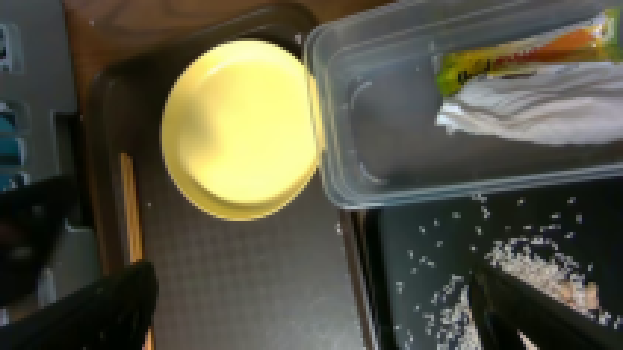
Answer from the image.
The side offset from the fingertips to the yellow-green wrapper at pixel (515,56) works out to 17.0 cm to the right.
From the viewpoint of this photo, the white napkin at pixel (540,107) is 25.2 cm away.
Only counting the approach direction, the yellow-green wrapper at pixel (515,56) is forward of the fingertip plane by 20.5 cm.
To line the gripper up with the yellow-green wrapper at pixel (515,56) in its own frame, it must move 5.2 cm up.
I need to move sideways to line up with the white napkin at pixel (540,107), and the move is 18.6 cm to the right.
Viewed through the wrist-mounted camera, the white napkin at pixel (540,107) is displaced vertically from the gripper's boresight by 1.5 cm up.
